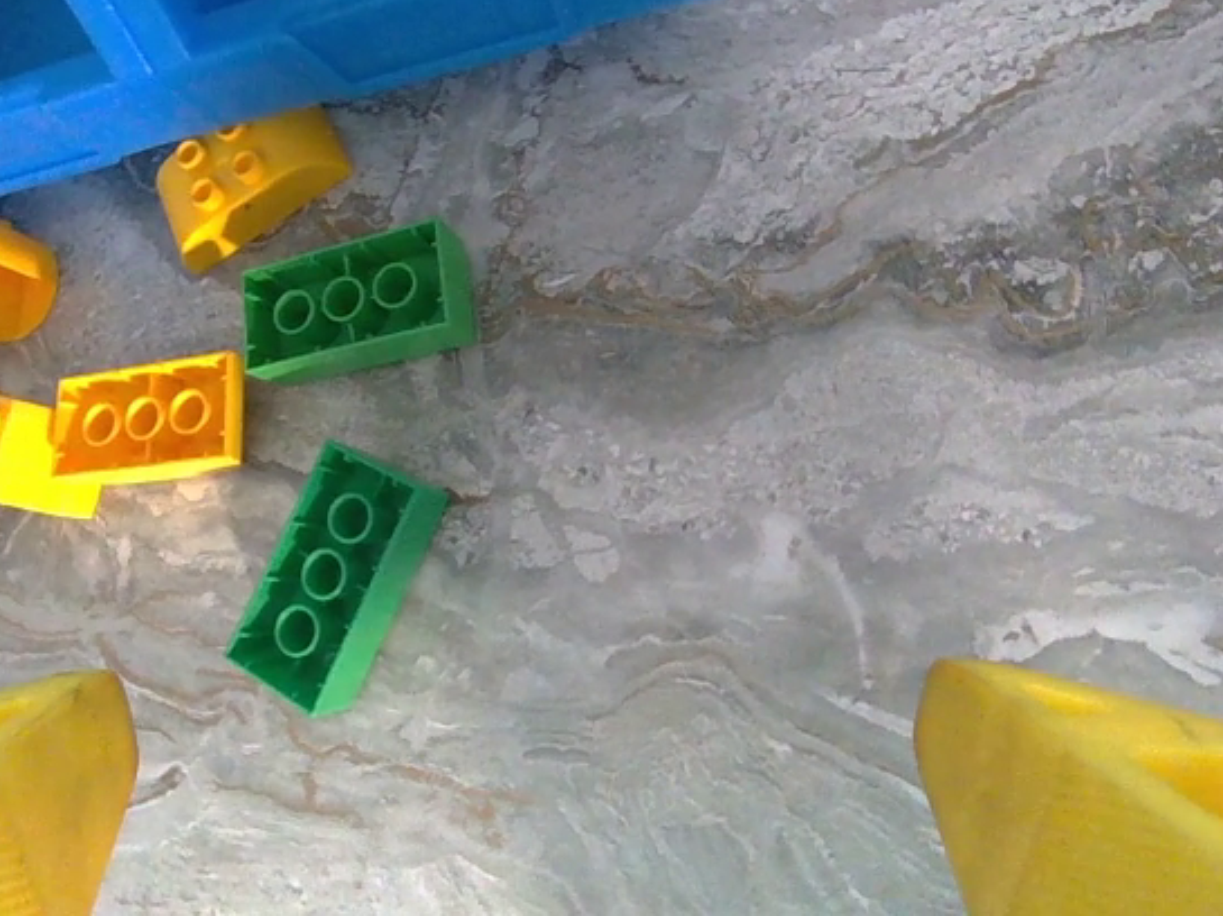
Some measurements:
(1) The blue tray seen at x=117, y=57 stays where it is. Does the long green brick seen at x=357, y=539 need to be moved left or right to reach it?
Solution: left
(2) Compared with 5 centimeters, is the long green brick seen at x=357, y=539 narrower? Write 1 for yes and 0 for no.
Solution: 1
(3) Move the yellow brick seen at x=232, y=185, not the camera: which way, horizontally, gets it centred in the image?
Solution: right
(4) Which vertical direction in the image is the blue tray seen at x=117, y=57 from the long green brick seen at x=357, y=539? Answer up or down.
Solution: up
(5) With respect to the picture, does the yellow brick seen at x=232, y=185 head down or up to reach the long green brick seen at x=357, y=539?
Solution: down
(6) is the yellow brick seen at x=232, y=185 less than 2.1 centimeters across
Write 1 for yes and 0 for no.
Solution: 0
